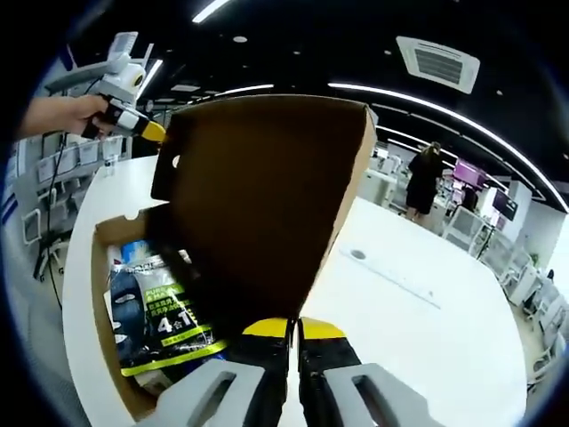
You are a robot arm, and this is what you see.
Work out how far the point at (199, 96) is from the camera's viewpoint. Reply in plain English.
Somewhere near 4.51m.
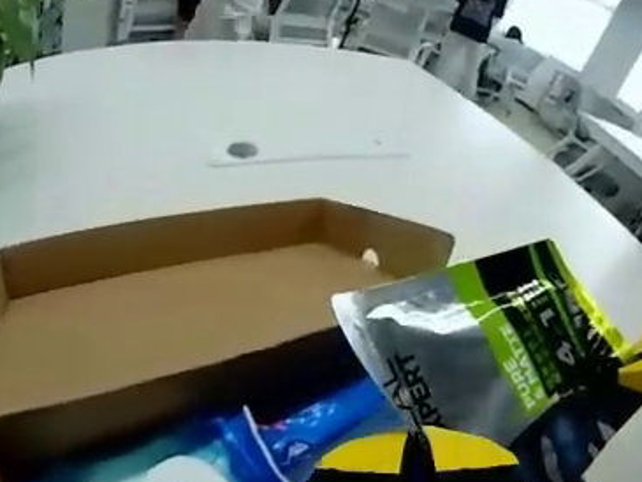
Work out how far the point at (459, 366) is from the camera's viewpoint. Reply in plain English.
Somewhere near 0.13m.
